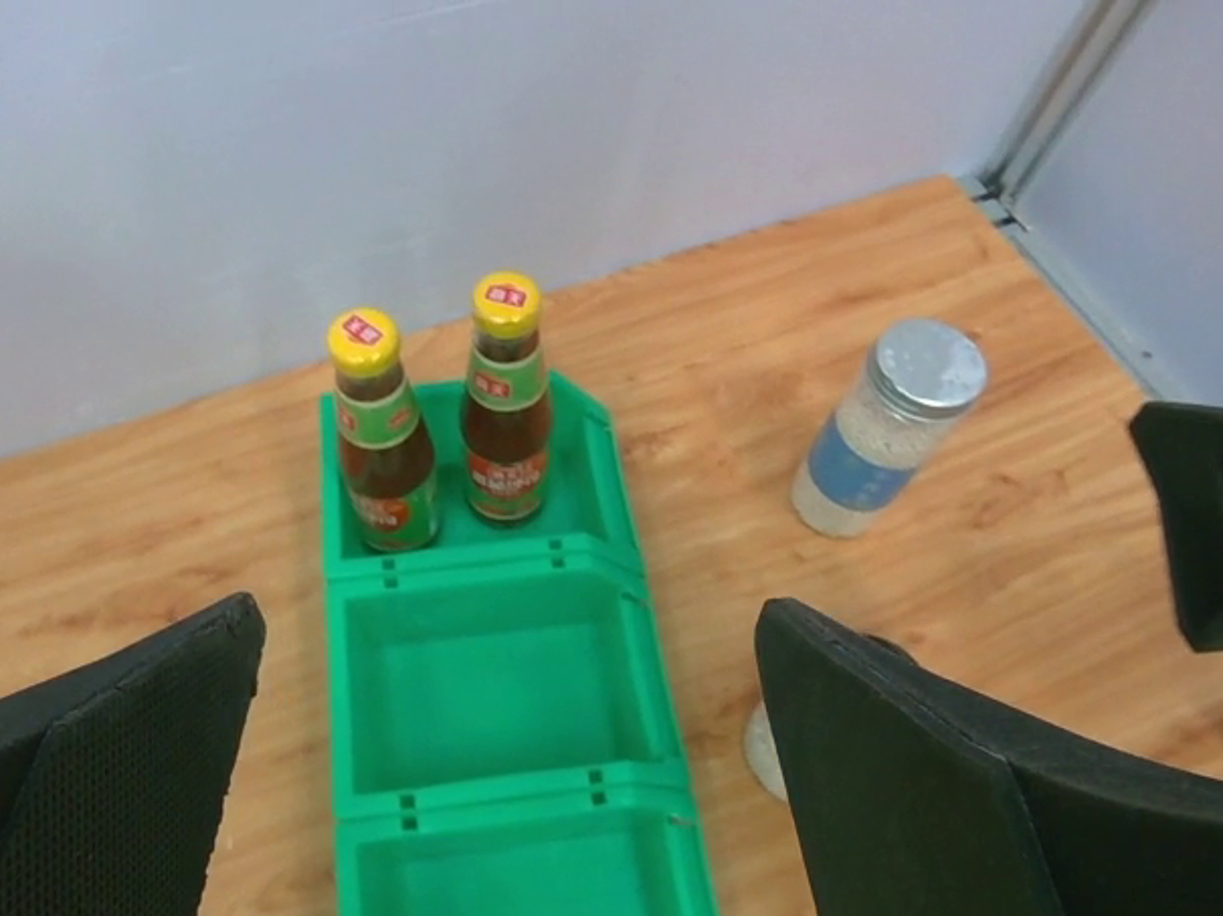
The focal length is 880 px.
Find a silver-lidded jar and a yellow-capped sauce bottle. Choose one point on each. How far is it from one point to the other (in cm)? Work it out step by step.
Silver-lidded jar: at (918, 389), depth ≈ 43.7 cm
Yellow-capped sauce bottle: at (383, 439), depth ≈ 43.4 cm
Difference across the image ≈ 27.0 cm
Depth difference = 43.7 - 43.4 = 0.3 cm
Total distance = √(difference across the image² + depth difference²) = √(27.0² + 0.3²) = 27.0 cm
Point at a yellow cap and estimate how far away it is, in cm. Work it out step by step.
Pixel: (508, 294)
Opposite edges: (474, 305), (540, 305)
Span in pixels = 540 - 474 = 66 px
True span ≈ 3.1 cm
Depth = focal length × true span / span in pixels = 880 × 3.1 / 66 = 41.3 cm
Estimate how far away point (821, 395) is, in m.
0.616
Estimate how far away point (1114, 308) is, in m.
0.709
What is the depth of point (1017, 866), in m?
0.076
